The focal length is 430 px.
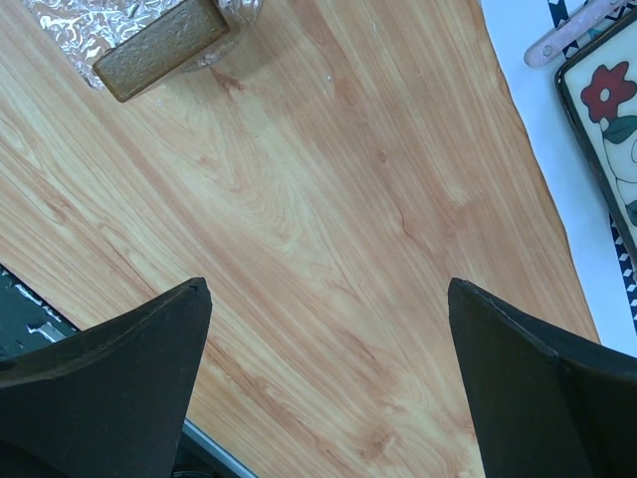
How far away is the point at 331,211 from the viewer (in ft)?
1.013

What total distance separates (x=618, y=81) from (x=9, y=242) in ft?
1.384

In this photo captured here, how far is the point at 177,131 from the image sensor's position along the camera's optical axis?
275 millimetres

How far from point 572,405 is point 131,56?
0.195m

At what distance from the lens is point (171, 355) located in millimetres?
114

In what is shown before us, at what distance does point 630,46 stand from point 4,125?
0.391m

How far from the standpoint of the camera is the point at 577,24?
0.261 meters

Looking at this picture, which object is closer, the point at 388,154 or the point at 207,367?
the point at 388,154

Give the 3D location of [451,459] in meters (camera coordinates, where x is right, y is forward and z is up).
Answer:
(0.140, 0.442, -0.231)

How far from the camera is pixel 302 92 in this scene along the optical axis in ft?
0.890

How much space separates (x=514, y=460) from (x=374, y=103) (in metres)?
0.231

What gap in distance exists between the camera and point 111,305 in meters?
0.323

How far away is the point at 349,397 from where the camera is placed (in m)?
0.389

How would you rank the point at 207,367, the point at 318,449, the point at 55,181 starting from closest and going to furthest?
the point at 55,181, the point at 207,367, the point at 318,449

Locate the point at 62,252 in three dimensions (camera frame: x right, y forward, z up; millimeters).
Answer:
(-179, 302, -9)

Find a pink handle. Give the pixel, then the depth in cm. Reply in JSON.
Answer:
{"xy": [573, 30], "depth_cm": 26.1}

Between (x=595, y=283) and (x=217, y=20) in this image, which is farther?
(x=595, y=283)

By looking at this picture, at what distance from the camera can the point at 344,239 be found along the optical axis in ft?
1.048
